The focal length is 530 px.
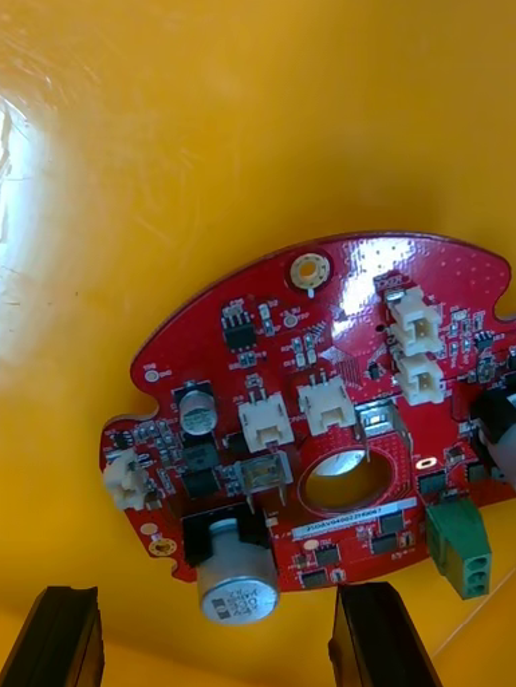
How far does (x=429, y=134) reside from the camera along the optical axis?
9.3 cm

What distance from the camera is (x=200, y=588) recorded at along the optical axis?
103 millimetres

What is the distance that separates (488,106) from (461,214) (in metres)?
0.018

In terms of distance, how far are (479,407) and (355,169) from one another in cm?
5.0

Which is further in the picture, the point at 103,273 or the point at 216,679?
the point at 216,679

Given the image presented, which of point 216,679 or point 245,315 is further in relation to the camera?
point 216,679

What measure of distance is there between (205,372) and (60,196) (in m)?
0.040

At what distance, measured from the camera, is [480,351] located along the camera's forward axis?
98 mm

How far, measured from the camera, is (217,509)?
0.356 ft

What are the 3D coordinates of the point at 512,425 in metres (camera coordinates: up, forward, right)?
(-0.015, 0.098, 0.046)

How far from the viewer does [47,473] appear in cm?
11.1

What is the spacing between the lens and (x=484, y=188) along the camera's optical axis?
98 mm

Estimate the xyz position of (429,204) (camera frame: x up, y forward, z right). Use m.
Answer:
(0.025, 0.098, 0.031)

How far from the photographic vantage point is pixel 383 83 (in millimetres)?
89

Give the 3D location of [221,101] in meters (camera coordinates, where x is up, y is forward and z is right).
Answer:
(0.040, 0.087, -0.006)

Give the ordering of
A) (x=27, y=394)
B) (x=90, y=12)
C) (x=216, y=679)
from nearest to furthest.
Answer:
(x=90, y=12)
(x=27, y=394)
(x=216, y=679)

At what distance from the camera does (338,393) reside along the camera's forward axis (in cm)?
9.3

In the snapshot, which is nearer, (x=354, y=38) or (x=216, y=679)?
(x=354, y=38)

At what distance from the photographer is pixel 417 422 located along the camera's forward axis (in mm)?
104

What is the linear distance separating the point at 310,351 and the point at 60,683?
6.5 centimetres

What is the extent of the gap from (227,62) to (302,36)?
1.3 cm

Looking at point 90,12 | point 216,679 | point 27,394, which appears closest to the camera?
point 90,12

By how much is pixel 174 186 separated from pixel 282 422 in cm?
4.5
